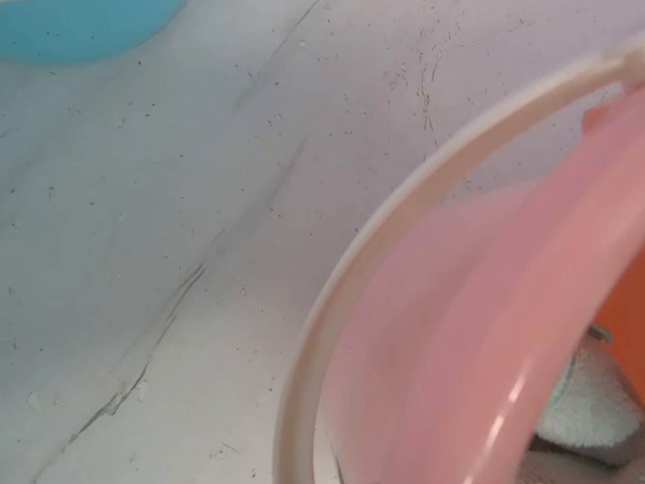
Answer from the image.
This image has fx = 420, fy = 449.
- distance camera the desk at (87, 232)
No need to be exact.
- Along the camera's viewing axis, the desk at (87, 232) is 295 mm out.
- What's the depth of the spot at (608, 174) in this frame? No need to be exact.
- From the lens, the spot at (608, 174) is about 54 mm away.
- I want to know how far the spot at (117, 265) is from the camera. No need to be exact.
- The spot at (117, 265) has a depth from the camera of 290 mm.
